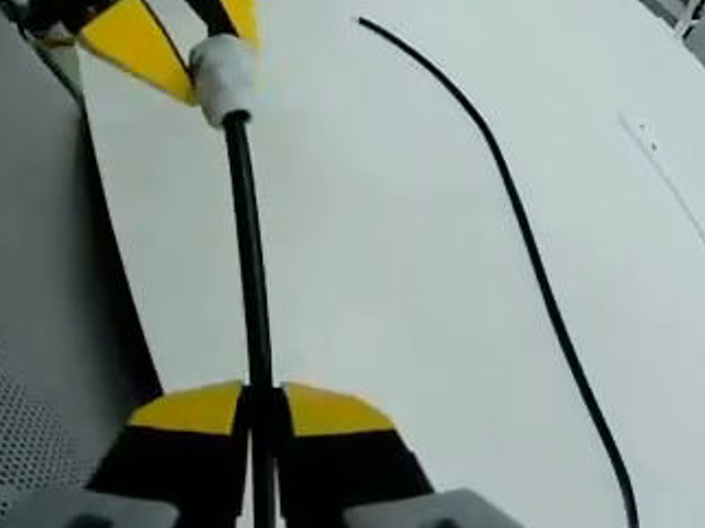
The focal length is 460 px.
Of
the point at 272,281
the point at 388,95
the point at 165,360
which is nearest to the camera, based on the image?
the point at 165,360

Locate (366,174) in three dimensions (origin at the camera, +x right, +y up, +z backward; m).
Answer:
(0.011, 0.066, -0.338)

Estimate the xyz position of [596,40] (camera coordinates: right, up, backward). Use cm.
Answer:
(40.3, 32.3, -59.5)

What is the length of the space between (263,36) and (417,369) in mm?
317

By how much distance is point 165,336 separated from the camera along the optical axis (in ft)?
0.801

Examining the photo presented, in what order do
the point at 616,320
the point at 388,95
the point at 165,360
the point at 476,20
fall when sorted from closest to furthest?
1. the point at 165,360
2. the point at 616,320
3. the point at 388,95
4. the point at 476,20

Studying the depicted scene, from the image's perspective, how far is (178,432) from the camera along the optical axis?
8.3 centimetres

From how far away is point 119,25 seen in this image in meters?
0.105

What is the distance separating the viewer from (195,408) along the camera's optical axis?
9.5cm

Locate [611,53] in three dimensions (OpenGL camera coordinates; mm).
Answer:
(425, 300, -591)

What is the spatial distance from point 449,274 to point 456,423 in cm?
10.2

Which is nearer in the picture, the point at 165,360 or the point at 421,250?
the point at 165,360

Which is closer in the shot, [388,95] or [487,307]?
[487,307]

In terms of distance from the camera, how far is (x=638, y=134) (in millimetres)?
491

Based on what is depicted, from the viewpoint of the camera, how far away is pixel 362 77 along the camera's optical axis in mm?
388

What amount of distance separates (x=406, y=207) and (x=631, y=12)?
2.820 ft

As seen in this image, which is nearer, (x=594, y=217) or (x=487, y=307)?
(x=487, y=307)

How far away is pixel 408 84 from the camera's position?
0.402 metres

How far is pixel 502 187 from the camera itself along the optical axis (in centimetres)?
37.2

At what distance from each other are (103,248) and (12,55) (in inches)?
5.70

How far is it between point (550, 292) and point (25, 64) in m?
0.413

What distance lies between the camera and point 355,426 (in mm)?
95

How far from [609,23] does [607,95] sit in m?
0.289
